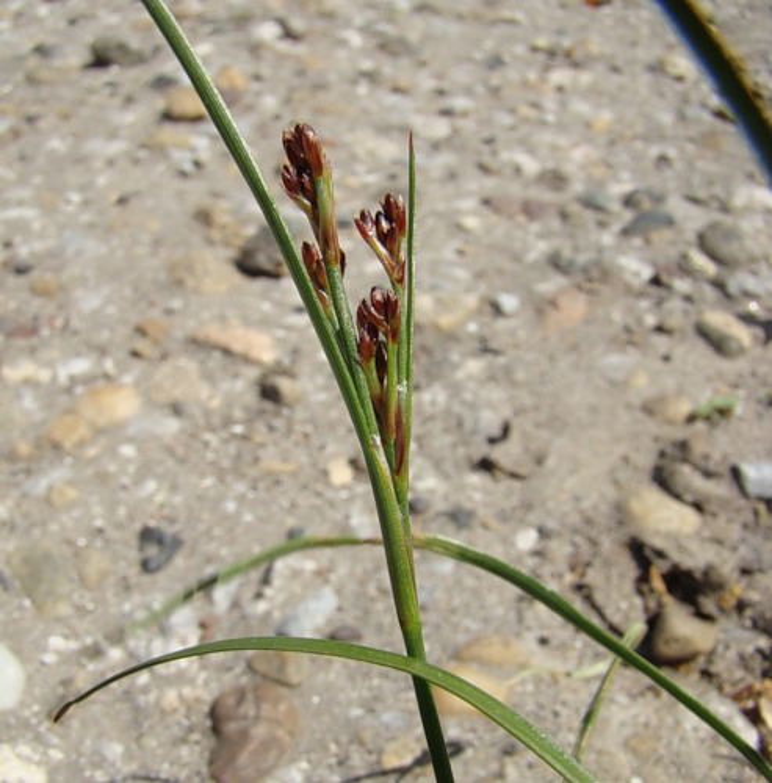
camera to the gray stone at pixel (658, 512) distance pls
Roughly 34.3cm from the viewpoint.
Does the spot at (266, 453) appear deeper in the image than the brown flower head at pixel (386, 235)?
Yes.
What's the range from the camera to the flower cluster?
I'd say 19.9cm.
For the log: distance between the gray stone at pixel (658, 512) and the green stem at pixel (407, 334)?
15.0cm or so.
From the camera's point of view, is the spot at (561, 515) more than 18cm away?
Yes.
Kindly provide the distance between the brown flower head at pixel (386, 235) and the flower cluster at pixel (326, 282).
I'd say 0.9cm.
Estimate the distance from the camera to the green stem at pixel (407, 334).
The green stem at pixel (407, 334) sits about 20.5cm away.
